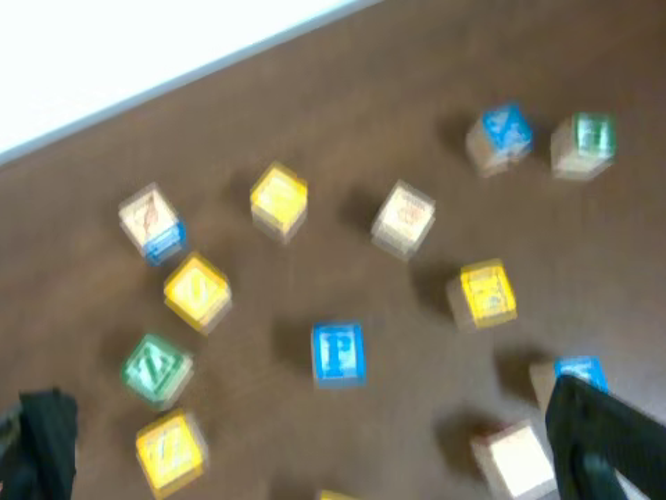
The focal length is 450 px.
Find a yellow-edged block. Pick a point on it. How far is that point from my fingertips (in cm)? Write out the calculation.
Where the fingertips would meet: pixel (292, 410), depth ≈ 9.5 cm
Yellow-edged block: pixel (172, 452), depth ≈ 26.9 cm
Ahead = object depth − fingertip depth = 26.9 − 9.5 = 17.4 cm
Right of the fingertips ≈ -7.4 cm
Down from the fingertips ≈ 8.7 cm
Distance = √(ahead² + right² + down²) = √(17.4² + (-7.4)² + 8.7²) = 20.8 cm
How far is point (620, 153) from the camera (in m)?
0.377
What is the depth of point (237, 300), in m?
0.331
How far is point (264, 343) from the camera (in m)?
0.322
